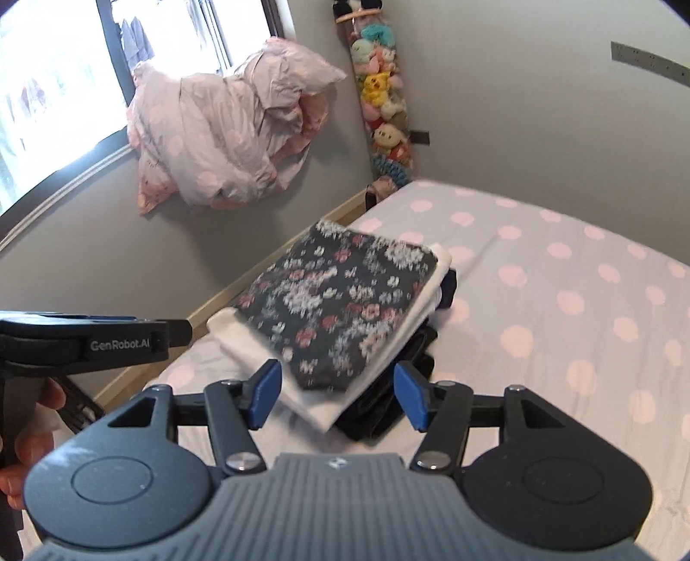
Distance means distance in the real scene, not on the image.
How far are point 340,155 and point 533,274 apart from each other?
145.6 centimetres

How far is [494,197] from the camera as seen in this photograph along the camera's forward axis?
91.8cm

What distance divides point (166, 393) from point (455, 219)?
35.55 inches

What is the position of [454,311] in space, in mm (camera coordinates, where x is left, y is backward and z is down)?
(-232, -629, 49)

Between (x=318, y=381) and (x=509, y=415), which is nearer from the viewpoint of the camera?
(x=509, y=415)

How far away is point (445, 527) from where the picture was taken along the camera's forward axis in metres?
0.037

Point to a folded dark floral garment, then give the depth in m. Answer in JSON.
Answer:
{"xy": [341, 302], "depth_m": 0.418}

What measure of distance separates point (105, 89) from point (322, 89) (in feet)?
3.244

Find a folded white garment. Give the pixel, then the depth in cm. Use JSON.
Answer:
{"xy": [319, 397], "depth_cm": 36.5}

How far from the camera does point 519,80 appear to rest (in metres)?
1.144

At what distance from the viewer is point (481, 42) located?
1133 mm

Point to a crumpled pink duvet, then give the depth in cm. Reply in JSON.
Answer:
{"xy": [224, 130], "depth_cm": 105.8}

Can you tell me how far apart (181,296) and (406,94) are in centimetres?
167.5

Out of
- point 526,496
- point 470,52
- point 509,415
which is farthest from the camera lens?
point 470,52

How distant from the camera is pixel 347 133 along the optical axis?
178.6 centimetres

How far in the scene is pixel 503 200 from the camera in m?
0.894

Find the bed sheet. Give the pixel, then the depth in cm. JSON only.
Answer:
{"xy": [561, 281], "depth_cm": 61.2}

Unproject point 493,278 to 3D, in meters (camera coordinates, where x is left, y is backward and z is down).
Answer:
(-0.345, -0.670, -0.020)

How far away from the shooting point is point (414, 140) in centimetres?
184.2

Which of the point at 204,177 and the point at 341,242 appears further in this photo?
the point at 204,177

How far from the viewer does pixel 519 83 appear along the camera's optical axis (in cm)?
115.8
